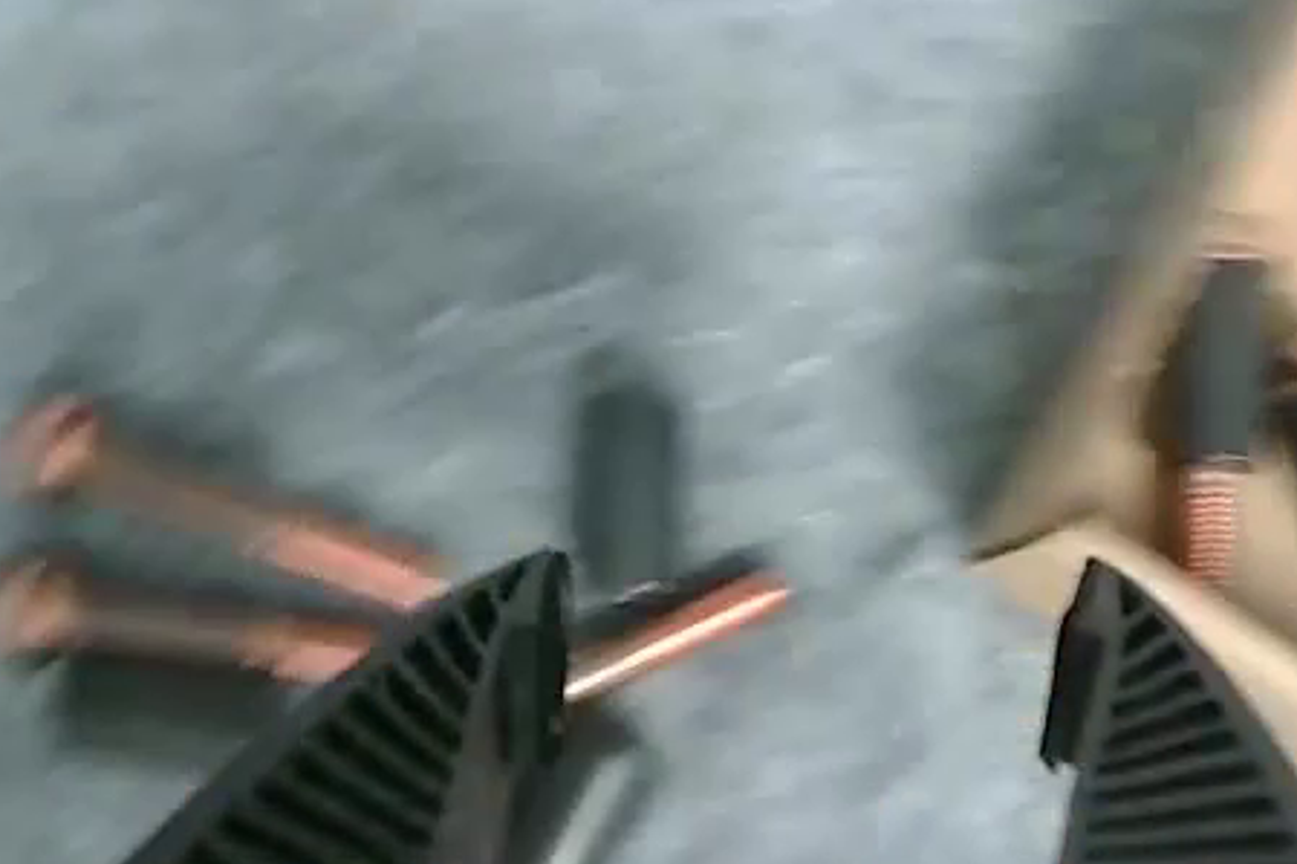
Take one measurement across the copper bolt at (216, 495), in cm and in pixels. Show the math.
Physical span ≈ 7.4 cm
Endpoints: (11, 432), (430, 561)
Span in the image = √((430 - 11)² + (561 - 432)²) = 438 px
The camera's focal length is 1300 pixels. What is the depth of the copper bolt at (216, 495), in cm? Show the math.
Depth = focal length · physical span / span in the image = 1300 · 7.4 / 438 = 22.0 cm
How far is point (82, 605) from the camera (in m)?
0.206
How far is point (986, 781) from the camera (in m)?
0.210
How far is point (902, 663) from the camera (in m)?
0.214
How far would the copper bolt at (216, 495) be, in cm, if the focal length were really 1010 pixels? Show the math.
Depth = focal length · physical span / span in the image = 1010 · 7.4 / 438 = 17.1 cm
